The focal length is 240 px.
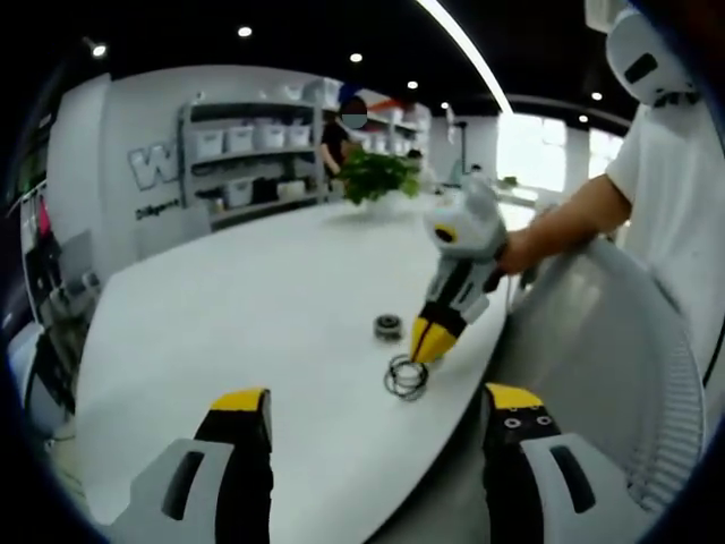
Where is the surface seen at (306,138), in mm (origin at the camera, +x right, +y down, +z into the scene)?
(-697, -1516, 2235)

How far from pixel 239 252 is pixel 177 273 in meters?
0.223

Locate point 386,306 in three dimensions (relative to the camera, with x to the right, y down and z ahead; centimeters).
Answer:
(2.7, 4.7, 40.7)

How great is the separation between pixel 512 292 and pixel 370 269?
31.3 centimetres

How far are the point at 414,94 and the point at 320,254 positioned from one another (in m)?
4.932

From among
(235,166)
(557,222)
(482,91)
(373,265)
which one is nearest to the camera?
(557,222)

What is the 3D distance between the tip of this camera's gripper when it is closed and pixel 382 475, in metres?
0.122

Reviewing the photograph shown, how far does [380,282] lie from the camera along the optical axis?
1.591 ft

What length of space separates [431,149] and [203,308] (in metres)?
5.508

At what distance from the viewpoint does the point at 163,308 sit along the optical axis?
15.31 inches

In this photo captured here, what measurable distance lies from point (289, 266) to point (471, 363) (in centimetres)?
46.1

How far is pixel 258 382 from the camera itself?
254 mm

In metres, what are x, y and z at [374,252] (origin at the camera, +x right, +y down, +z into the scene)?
(0.009, -0.072, 0.645)

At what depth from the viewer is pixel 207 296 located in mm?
440

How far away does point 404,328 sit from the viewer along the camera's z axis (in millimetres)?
352

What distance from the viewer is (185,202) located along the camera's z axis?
189.5 cm

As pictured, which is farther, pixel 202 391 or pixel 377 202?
pixel 377 202

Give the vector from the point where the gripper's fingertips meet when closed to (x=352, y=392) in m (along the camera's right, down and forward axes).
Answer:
(-0.024, 0.069, 0.134)

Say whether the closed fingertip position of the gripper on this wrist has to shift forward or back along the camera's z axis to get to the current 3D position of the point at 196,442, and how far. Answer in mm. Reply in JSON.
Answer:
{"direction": "back", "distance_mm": 62}

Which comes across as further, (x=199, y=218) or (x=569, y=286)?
(x=199, y=218)

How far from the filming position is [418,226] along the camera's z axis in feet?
2.944

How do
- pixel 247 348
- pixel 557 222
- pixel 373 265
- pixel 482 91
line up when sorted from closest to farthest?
1. pixel 557 222
2. pixel 247 348
3. pixel 373 265
4. pixel 482 91

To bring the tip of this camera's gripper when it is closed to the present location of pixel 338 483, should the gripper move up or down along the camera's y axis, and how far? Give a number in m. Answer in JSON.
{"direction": "down", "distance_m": 0.118}

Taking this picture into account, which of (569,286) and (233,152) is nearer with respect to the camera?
(569,286)

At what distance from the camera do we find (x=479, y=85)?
3257 millimetres

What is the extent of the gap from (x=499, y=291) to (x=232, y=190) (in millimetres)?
2490

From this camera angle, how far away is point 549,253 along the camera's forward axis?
255 millimetres
